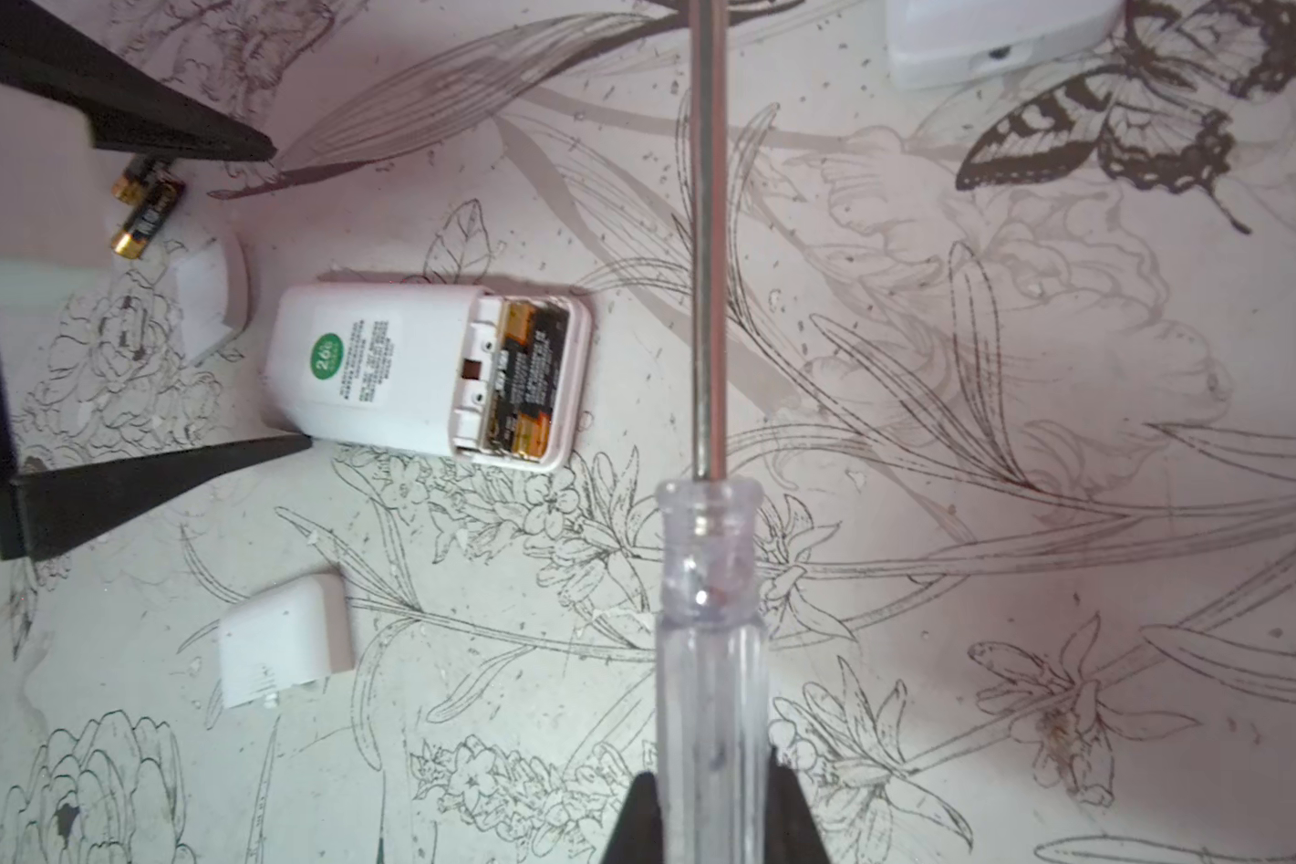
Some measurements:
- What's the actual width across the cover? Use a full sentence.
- The cover is roughly 3.6 centimetres across.
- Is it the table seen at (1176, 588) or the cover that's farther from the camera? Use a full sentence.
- Between the table and the cover, the object deeper in the scene is the cover.
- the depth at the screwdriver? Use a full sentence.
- The distance between the lens and the screwdriver is 8.2 centimetres.
